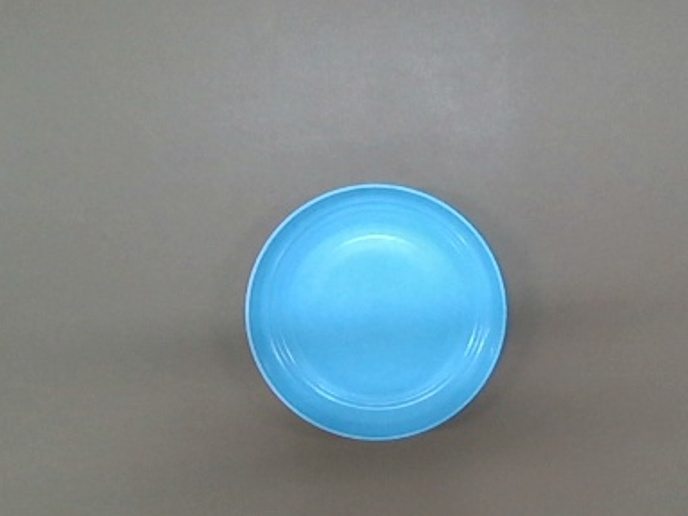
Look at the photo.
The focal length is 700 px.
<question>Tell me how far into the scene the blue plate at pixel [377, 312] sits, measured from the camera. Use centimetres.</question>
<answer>54.6 centimetres.</answer>
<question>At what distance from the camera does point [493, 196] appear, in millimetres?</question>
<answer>536 millimetres.</answer>
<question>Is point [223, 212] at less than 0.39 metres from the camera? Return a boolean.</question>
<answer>False</answer>
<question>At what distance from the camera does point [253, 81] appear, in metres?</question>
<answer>0.541 metres.</answer>
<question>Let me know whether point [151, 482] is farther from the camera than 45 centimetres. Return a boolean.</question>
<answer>True</answer>
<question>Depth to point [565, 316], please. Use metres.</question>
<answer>0.541 metres.</answer>
